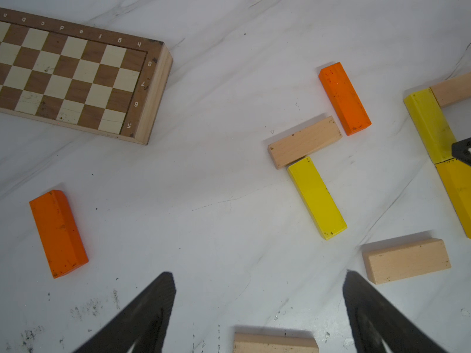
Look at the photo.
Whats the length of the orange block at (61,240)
8.8 centimetres.
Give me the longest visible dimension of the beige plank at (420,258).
9.1 centimetres.
